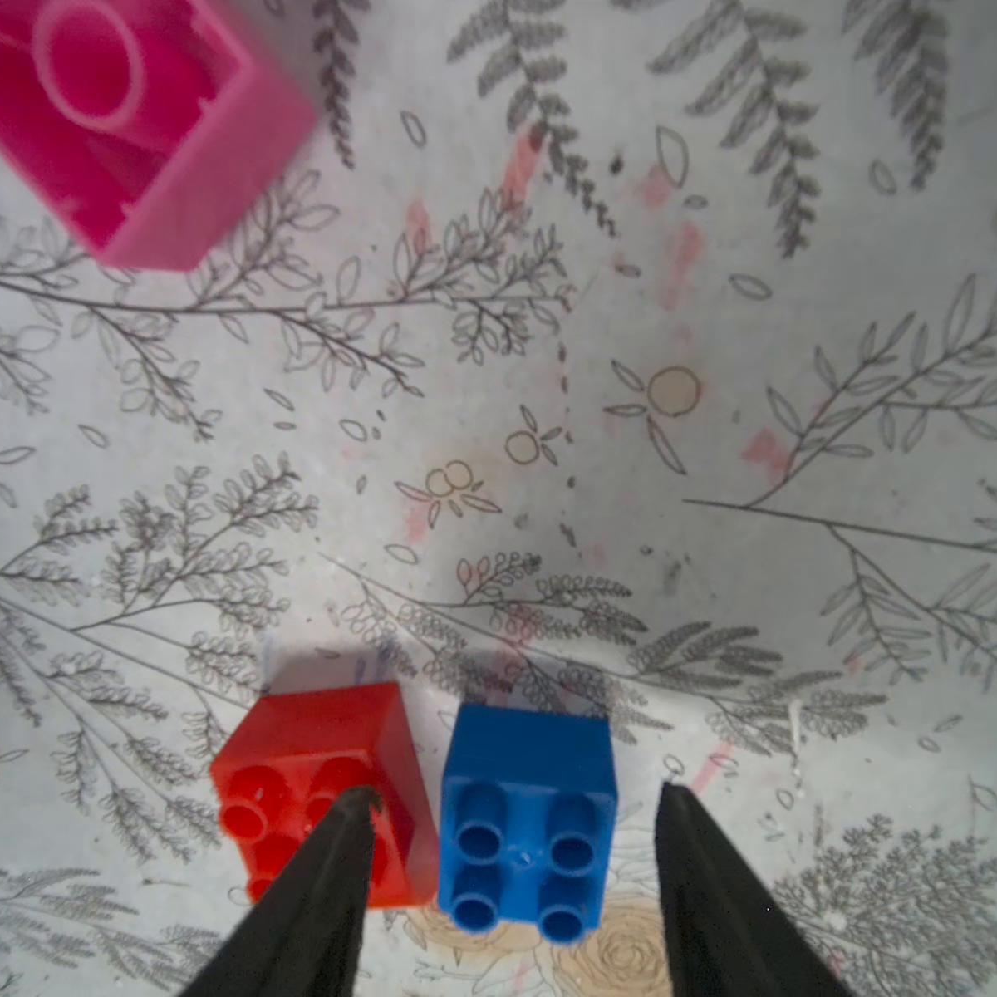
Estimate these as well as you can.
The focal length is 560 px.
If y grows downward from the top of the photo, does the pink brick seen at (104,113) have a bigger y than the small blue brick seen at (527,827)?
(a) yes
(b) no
(b)

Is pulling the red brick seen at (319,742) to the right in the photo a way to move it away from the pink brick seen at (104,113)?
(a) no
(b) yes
(b)

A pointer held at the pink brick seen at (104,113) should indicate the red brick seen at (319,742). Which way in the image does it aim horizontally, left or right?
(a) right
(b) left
(a)

